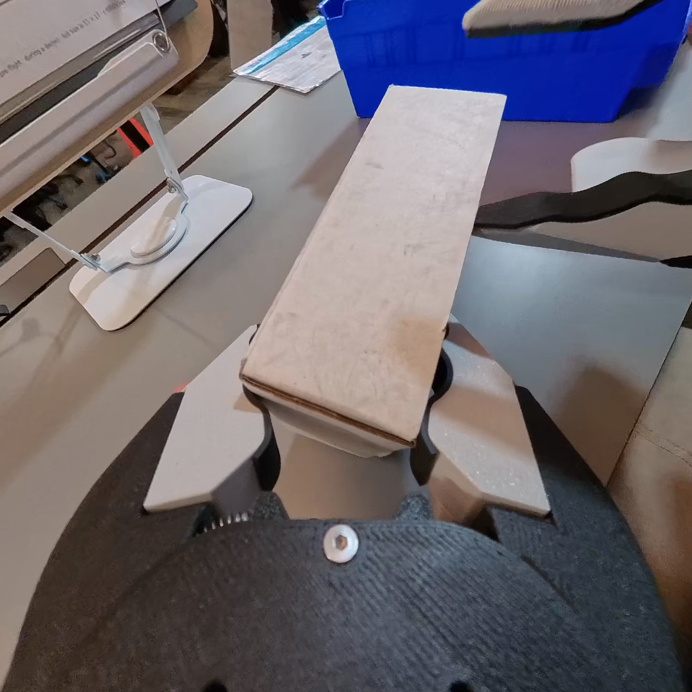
Prompt: Any idea how far the blue bin seen at (x=524, y=71) is from the closed mailer box seen at (x=378, y=262) (mm)?
Response: around 287 mm

Prompt: What's the front-to-back distance from the closed mailer box seen at (x=378, y=262) to the surface at (x=120, y=162), relative to the camera (mm)?
Response: around 2641 mm

Prompt: dist the grey tabletop seen at (x=562, y=337) to the surface at (x=576, y=328) (mm)?
Response: around 10 mm

Prompt: Using depth, how far is the surface at (x=120, y=162) from the surface at (x=590, y=105) (mm)?
Response: around 3739 mm

Prompt: Check: the blue bin seen at (x=524, y=71) nearer than 120 mm to camera? (yes/no)
Response: no

Prompt: depth of the grey tabletop seen at (x=562, y=337)
Measure in mm.
Response: around 173 mm

Prompt: depth check: the surface at (x=576, y=328) beyond the surface at (x=72, y=78)? (yes/no)
Response: no

